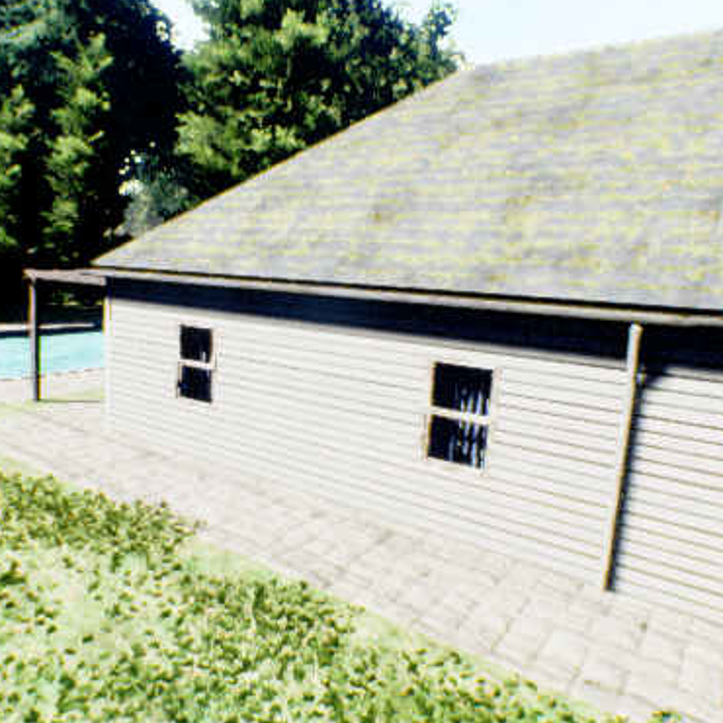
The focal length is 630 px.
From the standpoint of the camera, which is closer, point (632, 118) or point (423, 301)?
point (423, 301)

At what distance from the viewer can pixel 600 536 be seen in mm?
8061

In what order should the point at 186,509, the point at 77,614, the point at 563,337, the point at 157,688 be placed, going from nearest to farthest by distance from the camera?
the point at 157,688 → the point at 77,614 → the point at 563,337 → the point at 186,509

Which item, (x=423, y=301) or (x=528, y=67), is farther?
(x=528, y=67)

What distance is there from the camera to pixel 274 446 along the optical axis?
10.5 metres

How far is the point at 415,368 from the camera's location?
9046mm

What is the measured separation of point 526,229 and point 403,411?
2994 mm

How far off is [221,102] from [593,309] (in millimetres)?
37586

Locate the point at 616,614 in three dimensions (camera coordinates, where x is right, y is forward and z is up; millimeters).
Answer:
(2801, 7509, -2851)

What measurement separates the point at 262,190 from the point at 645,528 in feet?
28.3

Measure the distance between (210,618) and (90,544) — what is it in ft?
7.69

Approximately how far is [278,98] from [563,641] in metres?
38.2

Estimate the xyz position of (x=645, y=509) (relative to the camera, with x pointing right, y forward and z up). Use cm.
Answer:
(322, 780, -171)

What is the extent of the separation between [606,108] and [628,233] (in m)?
3.44

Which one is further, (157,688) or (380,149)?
(380,149)

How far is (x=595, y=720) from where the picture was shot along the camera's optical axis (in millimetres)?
5678

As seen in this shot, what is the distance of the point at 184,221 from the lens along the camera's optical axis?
40.0 feet

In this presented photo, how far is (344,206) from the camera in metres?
10.8

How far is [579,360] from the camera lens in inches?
315

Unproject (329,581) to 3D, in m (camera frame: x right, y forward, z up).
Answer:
(-0.42, 7.44, -2.62)

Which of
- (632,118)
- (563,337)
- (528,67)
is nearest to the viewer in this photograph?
(563,337)

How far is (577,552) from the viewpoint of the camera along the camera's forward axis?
8.22 metres

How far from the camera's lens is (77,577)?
6.82m
